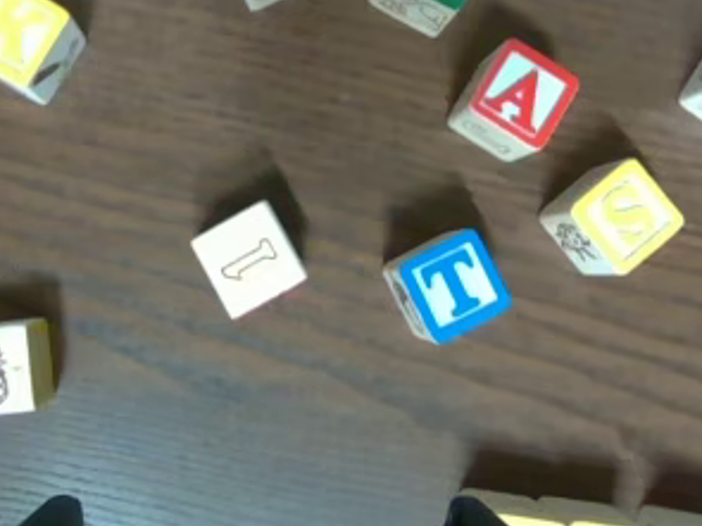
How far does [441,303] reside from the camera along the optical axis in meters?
0.268

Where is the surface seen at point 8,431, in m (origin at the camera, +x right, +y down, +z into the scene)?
(-0.127, 0.063, 0.274)

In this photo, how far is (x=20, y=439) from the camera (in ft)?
0.900

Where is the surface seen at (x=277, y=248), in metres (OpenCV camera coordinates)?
(-0.025, -0.005, 0.259)

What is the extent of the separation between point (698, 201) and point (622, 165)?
5.4 cm

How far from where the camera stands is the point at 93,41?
281mm

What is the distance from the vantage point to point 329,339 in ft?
0.959

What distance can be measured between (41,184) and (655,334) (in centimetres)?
24.0

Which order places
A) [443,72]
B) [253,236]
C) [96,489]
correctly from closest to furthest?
[253,236]
[96,489]
[443,72]

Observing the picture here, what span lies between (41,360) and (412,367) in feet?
0.448

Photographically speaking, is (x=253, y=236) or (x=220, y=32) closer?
(x=253, y=236)

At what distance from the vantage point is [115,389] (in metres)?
0.280

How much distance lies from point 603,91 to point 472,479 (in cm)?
15.6

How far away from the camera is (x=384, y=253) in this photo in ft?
0.971

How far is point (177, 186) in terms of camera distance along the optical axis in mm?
285

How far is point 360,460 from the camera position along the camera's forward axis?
0.293m

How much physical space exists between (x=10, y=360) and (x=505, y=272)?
18.2 cm

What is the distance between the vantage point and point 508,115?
0.272 m

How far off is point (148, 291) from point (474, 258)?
4.64 inches

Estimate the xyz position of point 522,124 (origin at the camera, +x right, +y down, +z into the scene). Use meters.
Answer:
(0.057, -0.047, 0.273)

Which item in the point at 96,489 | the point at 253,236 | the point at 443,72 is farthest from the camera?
the point at 443,72

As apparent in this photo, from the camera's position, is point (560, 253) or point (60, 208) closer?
point (60, 208)
